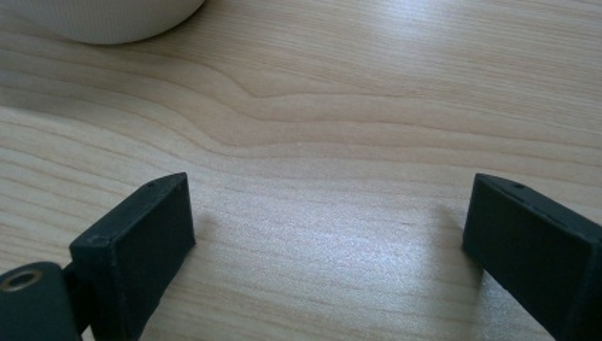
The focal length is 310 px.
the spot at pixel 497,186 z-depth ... 0.074 metres.
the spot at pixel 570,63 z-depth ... 0.135 metres.
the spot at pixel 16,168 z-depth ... 0.112 metres.
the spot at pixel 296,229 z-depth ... 0.101 metres.
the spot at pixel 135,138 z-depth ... 0.118 metres.
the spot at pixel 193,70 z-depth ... 0.134 metres.
